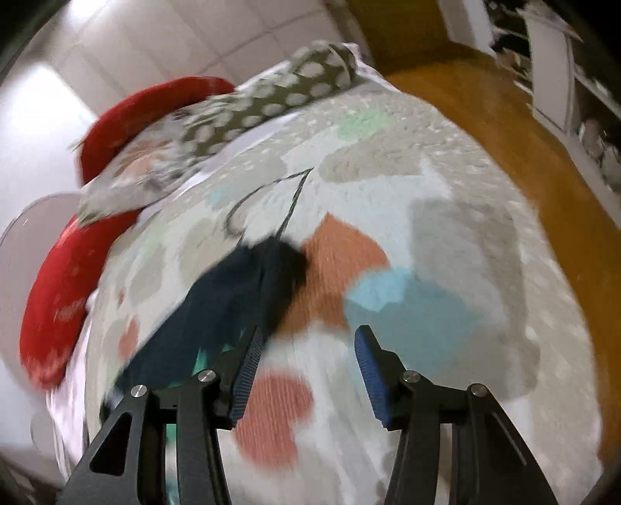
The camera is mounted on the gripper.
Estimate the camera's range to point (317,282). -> 7.5 inches
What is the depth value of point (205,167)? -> 18.3 inches
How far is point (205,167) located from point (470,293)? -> 20.8 inches
